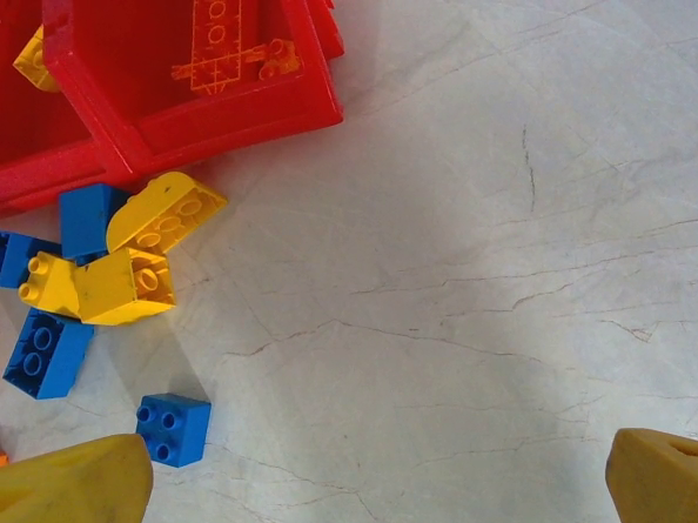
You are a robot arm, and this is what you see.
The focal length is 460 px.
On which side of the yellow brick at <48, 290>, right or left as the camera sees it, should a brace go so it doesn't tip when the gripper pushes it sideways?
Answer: left
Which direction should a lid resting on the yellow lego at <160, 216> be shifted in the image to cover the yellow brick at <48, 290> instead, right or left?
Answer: left
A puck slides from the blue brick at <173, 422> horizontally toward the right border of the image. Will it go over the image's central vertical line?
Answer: yes
